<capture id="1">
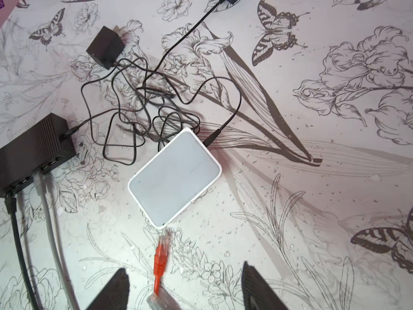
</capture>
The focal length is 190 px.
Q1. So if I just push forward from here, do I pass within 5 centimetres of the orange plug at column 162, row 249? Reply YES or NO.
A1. NO

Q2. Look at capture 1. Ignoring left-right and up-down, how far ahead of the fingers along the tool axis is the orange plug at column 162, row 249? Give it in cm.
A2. 10.6 centimetres

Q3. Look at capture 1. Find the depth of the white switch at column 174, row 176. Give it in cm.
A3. 23.5 centimetres

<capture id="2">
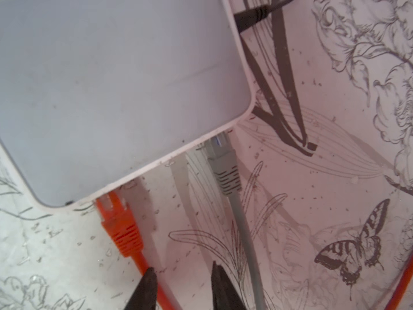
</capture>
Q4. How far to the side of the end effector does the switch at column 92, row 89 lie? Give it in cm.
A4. Left: 3.3 centimetres

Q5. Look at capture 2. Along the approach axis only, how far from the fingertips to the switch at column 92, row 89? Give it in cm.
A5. 1.6 centimetres

